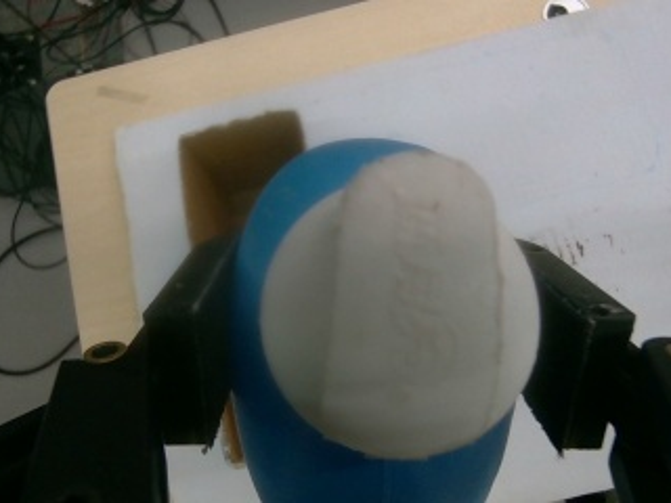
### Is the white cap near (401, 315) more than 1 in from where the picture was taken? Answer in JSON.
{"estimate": true}

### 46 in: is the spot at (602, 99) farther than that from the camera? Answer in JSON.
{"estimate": false}

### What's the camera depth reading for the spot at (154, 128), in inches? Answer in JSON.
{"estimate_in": 21.0}

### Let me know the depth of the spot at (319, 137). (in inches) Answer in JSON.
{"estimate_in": 20.5}

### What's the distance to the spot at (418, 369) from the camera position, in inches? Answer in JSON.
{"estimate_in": 2.4}

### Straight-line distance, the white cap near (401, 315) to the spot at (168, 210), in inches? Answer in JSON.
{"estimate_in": 19.7}

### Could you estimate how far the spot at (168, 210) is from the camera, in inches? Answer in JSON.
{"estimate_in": 20.4}

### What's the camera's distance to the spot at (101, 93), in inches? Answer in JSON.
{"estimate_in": 22.1}

